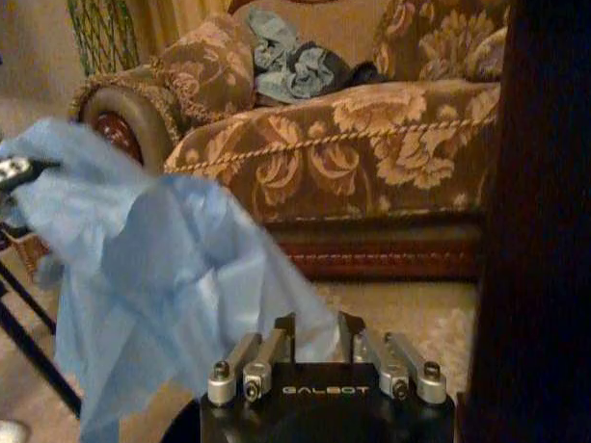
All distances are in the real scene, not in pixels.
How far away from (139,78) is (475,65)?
42.35 inches

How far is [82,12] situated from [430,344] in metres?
2.177

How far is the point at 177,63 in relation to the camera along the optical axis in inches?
40.34

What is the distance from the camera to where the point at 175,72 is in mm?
1017

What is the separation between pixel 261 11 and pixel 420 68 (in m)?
0.819

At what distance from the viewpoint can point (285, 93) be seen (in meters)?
1.323

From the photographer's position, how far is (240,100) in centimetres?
111.8

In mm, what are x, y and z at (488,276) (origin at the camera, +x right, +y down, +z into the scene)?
(333, 72, 534)

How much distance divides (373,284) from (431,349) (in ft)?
0.879

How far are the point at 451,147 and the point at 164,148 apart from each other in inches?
33.99

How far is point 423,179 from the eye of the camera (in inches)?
31.20

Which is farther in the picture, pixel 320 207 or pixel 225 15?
pixel 225 15

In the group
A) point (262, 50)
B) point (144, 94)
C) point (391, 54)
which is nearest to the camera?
point (144, 94)

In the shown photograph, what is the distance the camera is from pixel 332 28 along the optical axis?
1.579 metres

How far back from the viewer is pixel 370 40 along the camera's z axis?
1519 millimetres

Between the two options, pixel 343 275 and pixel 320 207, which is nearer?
pixel 320 207

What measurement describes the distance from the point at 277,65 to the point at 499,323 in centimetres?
120.0

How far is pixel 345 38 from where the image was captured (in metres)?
1.557

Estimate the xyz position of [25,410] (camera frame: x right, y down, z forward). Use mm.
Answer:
(-774, 407, 900)

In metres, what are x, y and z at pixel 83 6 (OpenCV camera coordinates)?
(-1.213, -0.924, 1.802)

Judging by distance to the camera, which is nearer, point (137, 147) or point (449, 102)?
point (449, 102)

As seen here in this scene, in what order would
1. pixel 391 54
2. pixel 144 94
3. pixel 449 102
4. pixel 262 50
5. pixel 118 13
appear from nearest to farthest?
pixel 449 102 < pixel 144 94 < pixel 391 54 < pixel 262 50 < pixel 118 13

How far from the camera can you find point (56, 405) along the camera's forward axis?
893mm
